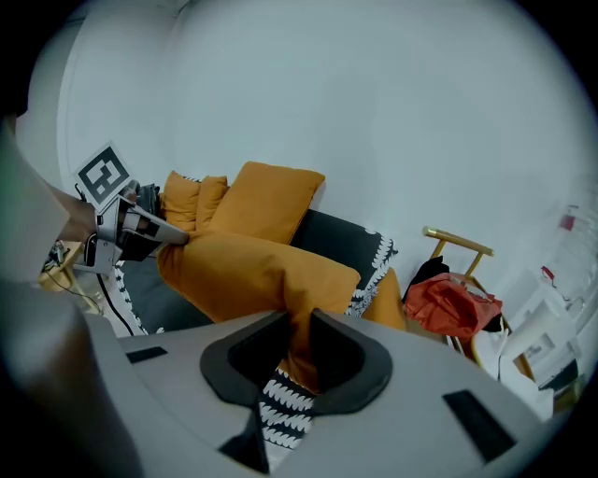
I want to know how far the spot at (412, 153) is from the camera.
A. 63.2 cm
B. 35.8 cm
B
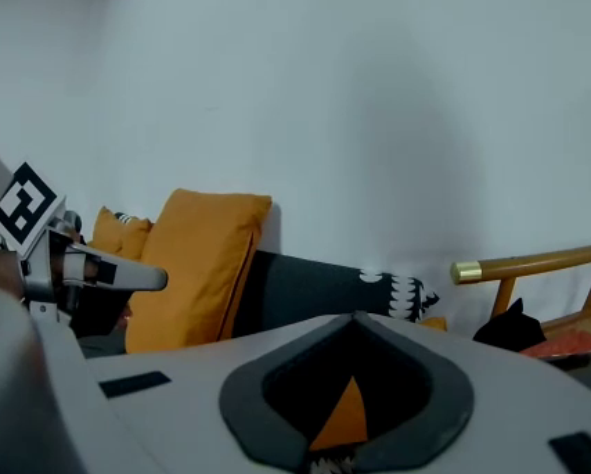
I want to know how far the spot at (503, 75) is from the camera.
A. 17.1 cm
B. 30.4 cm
A
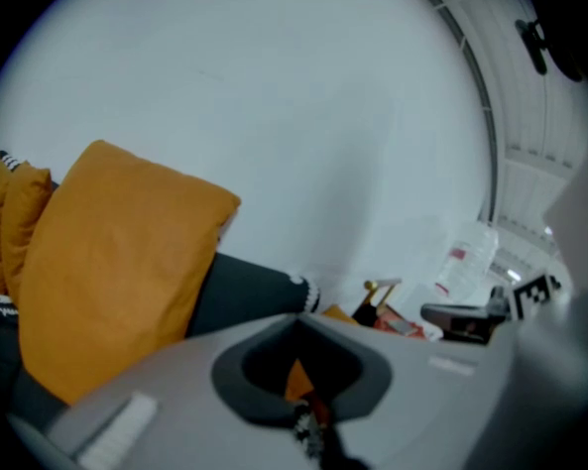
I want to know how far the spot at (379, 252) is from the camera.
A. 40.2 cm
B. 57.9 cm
B
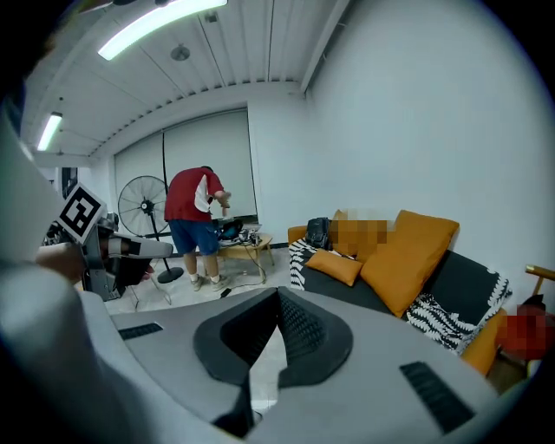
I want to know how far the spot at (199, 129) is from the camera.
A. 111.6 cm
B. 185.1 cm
B
